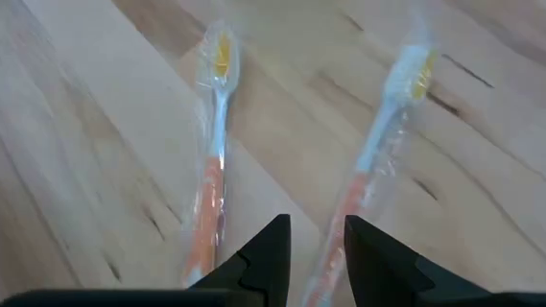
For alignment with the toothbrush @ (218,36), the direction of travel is left.
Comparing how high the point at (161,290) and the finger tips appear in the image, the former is lower.
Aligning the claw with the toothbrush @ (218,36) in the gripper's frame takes 1.9 inches left and 2.6 inches up.
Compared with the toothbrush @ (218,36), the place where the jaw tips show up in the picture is lower.
